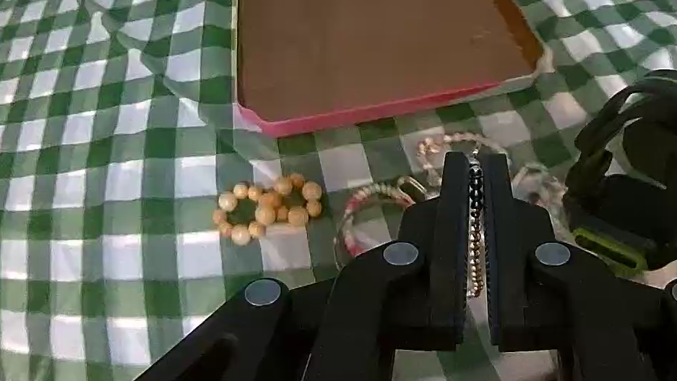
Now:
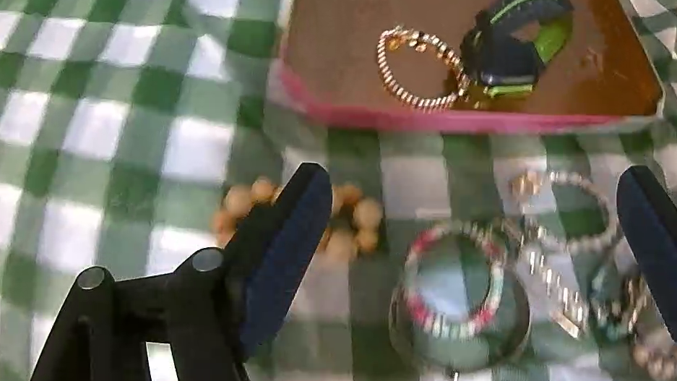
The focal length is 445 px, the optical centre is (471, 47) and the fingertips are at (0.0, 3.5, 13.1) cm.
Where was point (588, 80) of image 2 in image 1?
[478, 55]
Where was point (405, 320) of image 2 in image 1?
[348, 259]
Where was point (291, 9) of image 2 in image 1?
[237, 62]
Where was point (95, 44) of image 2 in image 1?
[109, 124]
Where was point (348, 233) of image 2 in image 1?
[301, 206]
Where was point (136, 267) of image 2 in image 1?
[171, 264]
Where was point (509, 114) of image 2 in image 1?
[410, 98]
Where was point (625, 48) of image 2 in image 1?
[510, 21]
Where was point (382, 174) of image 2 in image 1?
[320, 161]
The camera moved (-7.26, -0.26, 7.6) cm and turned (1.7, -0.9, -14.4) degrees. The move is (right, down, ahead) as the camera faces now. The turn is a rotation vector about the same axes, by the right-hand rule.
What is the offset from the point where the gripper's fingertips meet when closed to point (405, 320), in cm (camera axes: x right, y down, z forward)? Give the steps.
Same point in image 1: (348, 259)
Lens distortion: too large to triangulate
Depth by eye ≈ 16.2 cm
Right of the camera ≈ -2.8 cm
Down from the camera ≈ 11.5 cm
Offset = (right, down, depth) - fingertips = (-2.8, 11.5, 16.2) - (0.0, 3.5, 13.1) = (-2.8, 8.0, 3.1) cm
If I closed now, would that point be between the fingertips? no
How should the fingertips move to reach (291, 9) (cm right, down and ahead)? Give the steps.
Same point in image 1: (237, 62)
Lens distortion: too large to triangulate
Depth by eye ≈ 23.5 cm
Right of the camera ≈ -10.1 cm
Down from the camera ≈ -2.1 cm
Offset = (right, down, depth) - fingertips = (-10.1, -2.1, 23.5) - (0.0, 3.5, 13.1) = (-10.1, -5.6, 10.4) cm
If I closed now, would that point be between the fingertips? no
